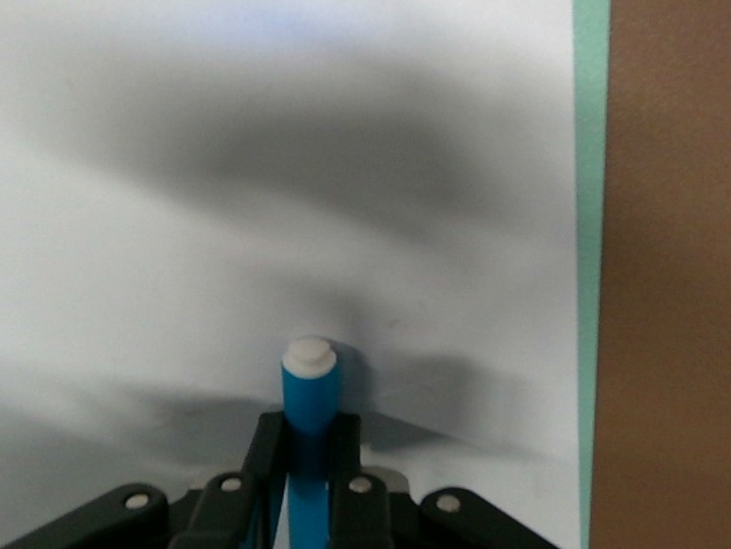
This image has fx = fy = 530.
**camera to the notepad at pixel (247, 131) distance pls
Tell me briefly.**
Its depth is about 5 in.

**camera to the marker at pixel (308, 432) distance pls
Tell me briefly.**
Its depth is about 6 in.

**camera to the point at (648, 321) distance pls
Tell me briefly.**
Its depth is about 6 in.

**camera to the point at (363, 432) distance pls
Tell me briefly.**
Its depth is about 7 in.

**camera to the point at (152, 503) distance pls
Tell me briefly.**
Its depth is about 4 in.

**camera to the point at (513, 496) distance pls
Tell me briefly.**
Its depth is about 7 in.

